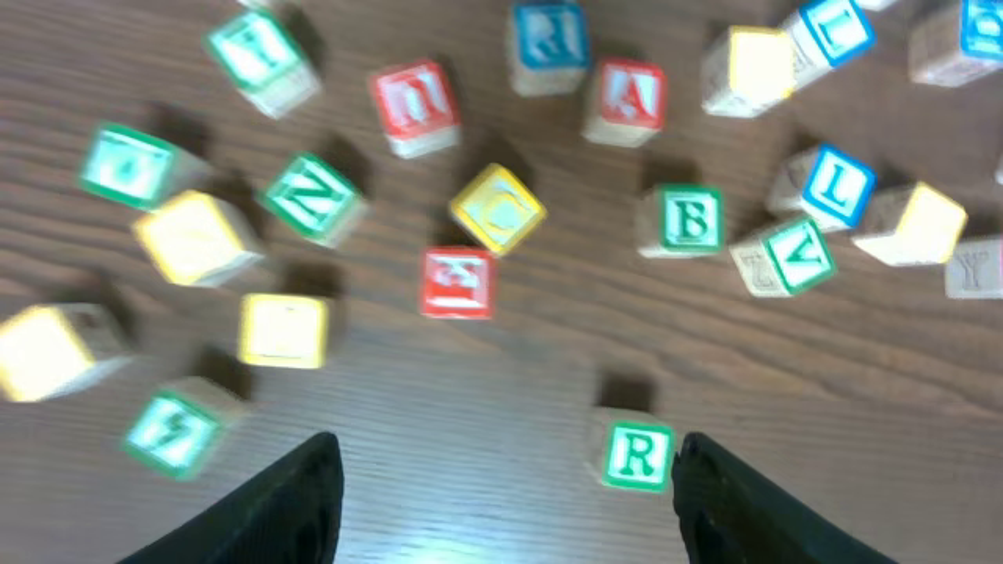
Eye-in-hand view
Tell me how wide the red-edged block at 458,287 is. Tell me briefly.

For the red-edged block at 458,287, the width is 30 mm.

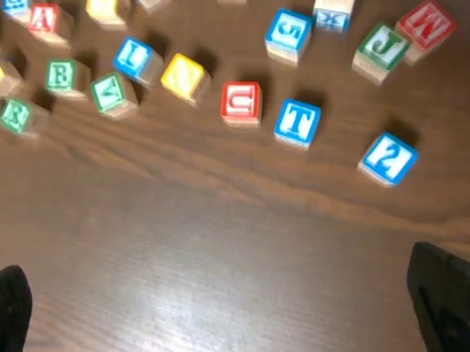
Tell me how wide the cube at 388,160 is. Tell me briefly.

For the cube at 388,160, the width is 32 mm.

